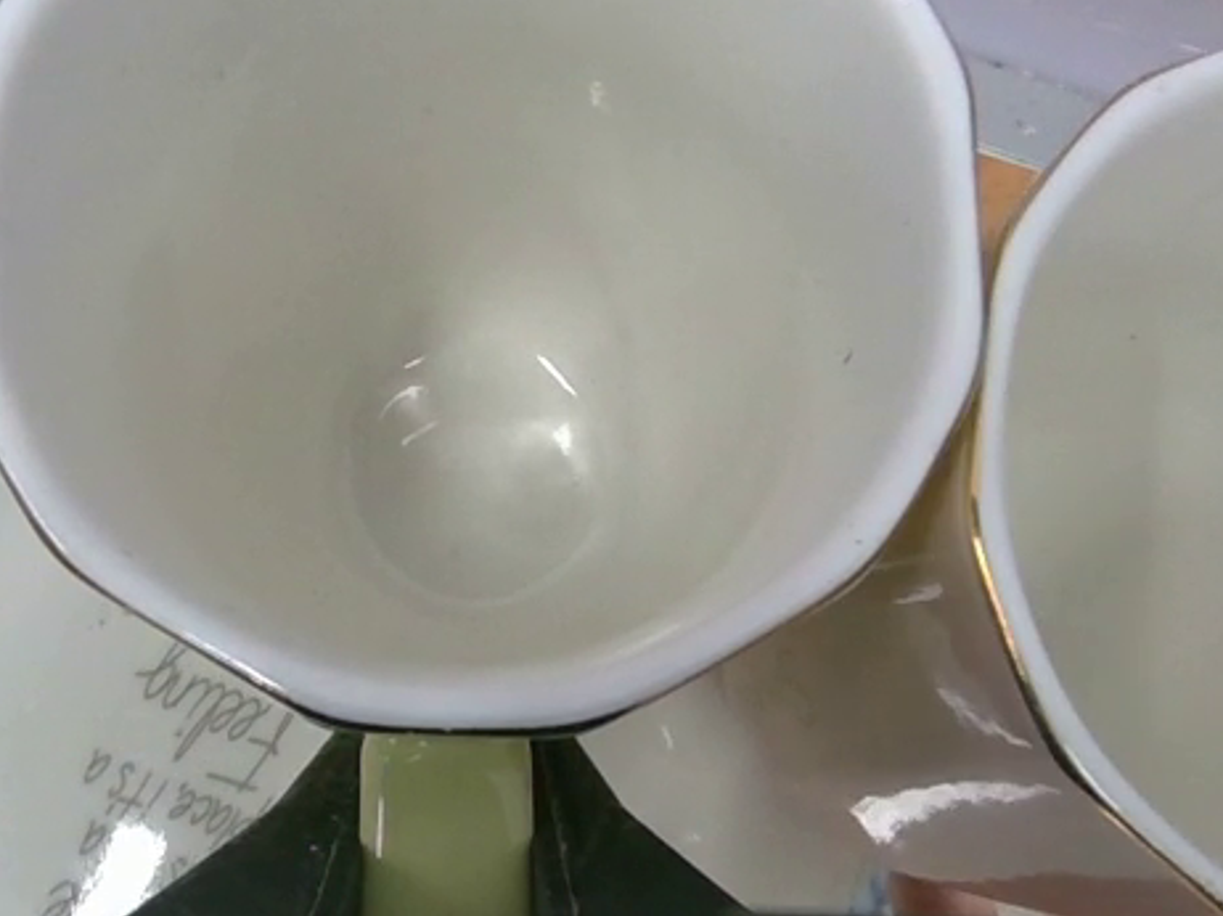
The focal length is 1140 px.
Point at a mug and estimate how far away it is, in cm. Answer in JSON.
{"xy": [467, 305], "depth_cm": 13.5}
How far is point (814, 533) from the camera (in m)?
0.087
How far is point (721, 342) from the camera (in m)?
0.116
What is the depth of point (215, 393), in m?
0.116
